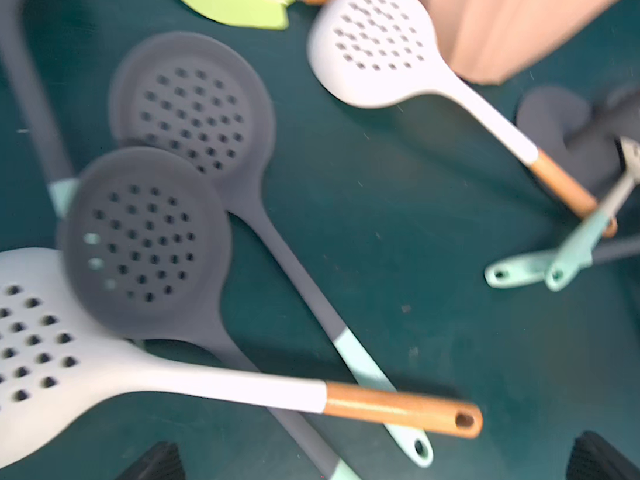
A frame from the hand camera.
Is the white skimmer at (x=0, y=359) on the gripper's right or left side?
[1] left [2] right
1
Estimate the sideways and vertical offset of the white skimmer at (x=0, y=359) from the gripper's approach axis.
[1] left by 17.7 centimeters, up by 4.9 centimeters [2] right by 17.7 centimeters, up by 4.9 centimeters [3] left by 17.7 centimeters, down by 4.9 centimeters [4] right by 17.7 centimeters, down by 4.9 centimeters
3
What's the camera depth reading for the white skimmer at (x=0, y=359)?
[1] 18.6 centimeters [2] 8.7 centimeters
1
